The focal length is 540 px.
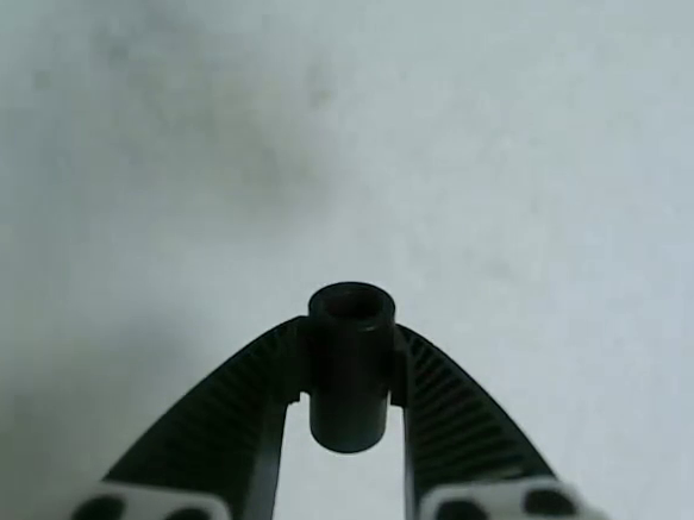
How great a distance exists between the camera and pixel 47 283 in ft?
0.648

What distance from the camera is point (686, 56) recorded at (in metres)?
0.198

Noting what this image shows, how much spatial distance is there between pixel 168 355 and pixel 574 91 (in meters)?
0.179

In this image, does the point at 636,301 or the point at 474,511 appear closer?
the point at 474,511

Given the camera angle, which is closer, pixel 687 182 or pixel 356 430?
pixel 356 430

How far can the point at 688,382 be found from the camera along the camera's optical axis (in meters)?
0.199

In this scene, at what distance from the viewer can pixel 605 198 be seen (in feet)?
0.651

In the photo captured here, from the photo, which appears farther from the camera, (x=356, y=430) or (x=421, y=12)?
(x=421, y=12)

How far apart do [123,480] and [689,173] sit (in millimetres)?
211

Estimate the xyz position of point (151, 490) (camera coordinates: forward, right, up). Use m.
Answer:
(0.078, -0.028, -0.033)

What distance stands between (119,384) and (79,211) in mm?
64

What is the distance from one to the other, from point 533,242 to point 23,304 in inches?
7.37

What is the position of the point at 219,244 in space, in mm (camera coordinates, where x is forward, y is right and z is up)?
(198, -46, 6)

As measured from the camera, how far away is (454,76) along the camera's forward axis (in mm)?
197

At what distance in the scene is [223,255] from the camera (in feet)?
0.649

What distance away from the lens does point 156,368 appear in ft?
0.651

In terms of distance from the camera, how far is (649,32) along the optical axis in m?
0.198

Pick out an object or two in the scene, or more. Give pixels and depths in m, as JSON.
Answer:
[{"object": "black sleeve", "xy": [351, 362], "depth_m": 0.126}]
